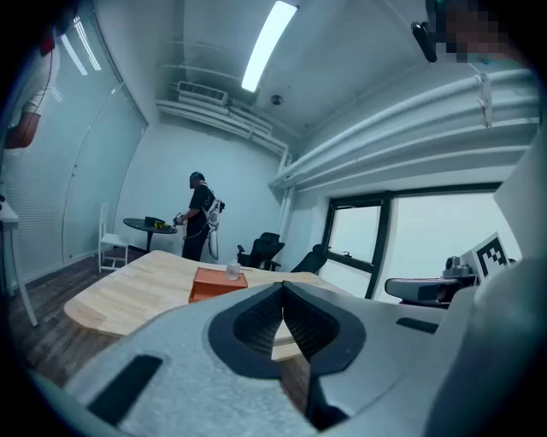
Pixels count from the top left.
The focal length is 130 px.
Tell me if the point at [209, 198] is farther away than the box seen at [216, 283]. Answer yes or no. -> yes
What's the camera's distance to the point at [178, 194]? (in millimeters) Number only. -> 1948
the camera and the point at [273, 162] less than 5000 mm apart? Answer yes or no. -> yes
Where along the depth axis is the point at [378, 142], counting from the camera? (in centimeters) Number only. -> 87.6
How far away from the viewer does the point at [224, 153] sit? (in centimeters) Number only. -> 231.6
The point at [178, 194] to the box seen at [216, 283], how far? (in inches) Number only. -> 87.2
